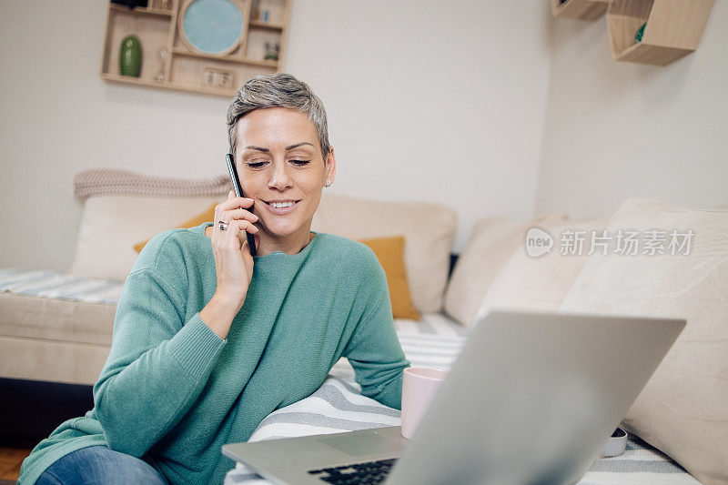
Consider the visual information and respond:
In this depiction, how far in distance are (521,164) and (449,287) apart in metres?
0.85

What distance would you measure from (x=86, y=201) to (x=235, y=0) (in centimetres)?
116

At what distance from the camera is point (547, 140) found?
2.88m

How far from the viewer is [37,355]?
1.86 meters

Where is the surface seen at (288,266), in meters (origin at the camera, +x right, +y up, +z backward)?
(-0.13, -0.04, -1.03)

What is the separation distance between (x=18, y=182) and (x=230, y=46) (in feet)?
3.90

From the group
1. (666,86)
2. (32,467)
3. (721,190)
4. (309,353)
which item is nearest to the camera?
(32,467)

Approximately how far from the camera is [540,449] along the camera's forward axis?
0.55 metres

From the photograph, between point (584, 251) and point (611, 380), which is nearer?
point (611, 380)

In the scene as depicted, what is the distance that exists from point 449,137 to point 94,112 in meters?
1.72

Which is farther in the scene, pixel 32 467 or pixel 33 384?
pixel 33 384

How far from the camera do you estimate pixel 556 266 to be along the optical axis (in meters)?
1.64

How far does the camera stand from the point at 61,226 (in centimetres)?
280

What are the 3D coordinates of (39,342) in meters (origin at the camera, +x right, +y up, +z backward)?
(-1.03, -0.32, -1.86)

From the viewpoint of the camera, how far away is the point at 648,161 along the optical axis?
6.22 feet

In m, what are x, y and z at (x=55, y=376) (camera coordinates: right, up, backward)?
(-0.98, -0.42, -1.86)

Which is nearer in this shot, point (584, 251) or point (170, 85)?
point (584, 251)

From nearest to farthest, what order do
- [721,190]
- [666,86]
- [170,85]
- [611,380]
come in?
[611,380] → [721,190] → [666,86] → [170,85]

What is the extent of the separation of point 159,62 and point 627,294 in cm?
254

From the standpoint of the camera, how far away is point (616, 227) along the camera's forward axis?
1.22 metres

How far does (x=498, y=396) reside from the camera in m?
0.48

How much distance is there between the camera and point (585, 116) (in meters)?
2.43

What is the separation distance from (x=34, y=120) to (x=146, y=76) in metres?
0.55
